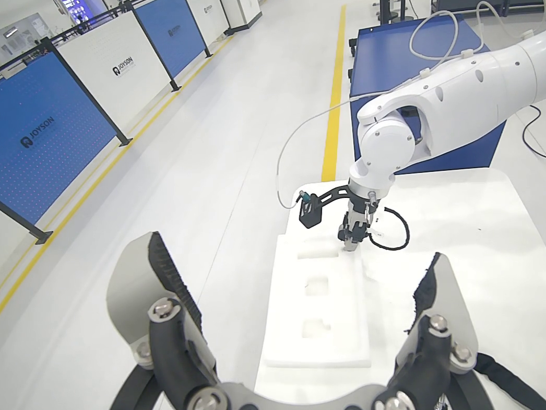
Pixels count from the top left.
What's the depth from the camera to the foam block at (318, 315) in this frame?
50.2 cm
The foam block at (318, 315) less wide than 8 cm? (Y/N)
N
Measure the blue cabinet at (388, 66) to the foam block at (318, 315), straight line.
75.8 cm
